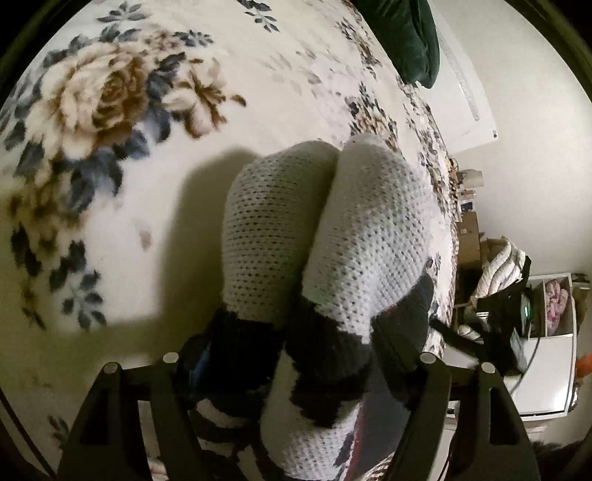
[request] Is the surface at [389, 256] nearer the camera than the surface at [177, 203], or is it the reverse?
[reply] The surface at [389, 256].
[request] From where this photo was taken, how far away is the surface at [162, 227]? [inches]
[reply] 4.8 inches.
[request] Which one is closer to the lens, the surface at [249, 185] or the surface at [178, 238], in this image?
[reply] The surface at [249, 185].
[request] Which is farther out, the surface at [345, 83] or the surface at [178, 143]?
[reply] The surface at [345, 83].
